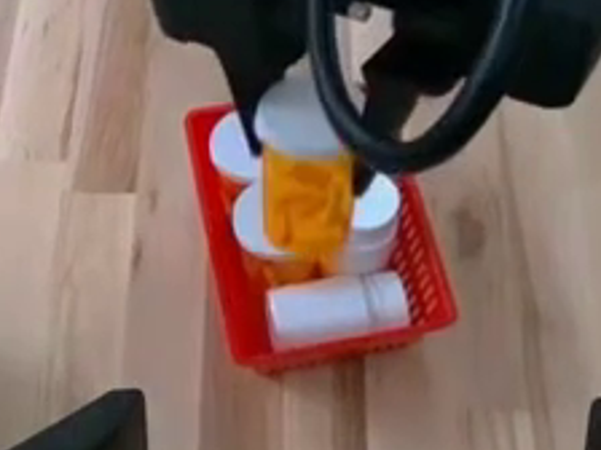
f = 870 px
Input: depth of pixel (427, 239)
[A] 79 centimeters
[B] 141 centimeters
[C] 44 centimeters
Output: C
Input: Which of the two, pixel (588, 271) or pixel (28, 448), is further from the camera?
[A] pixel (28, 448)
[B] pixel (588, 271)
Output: B
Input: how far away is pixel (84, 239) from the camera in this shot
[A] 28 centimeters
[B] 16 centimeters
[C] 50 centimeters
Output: C
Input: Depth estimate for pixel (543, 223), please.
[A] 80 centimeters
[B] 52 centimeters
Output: B
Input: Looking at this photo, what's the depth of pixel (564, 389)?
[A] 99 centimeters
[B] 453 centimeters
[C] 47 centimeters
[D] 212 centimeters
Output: C
